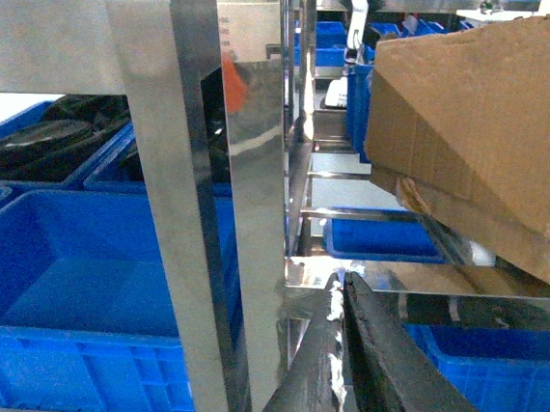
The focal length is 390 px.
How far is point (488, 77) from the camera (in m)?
0.325
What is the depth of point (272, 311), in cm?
33.3
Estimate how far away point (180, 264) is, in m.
0.330
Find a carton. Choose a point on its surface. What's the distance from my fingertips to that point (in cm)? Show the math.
Where the fingertips would meet: pixel (342, 287), depth ~ 10.0 cm
Carton: pixel (492, 143), depth ~ 32.9 cm
Forward = object depth - fingertip depth = 32.9 - 10.0 = 22.9 cm
Right of the fingertips ~ 14.7 cm
Down from the fingertips ~ -7.1 cm
Straight-line distance = sqrt(forward**2 + right**2 + down**2) = sqrt(22.9**2 + 14.7**2 + (-7.1)**2) = 28.1 cm
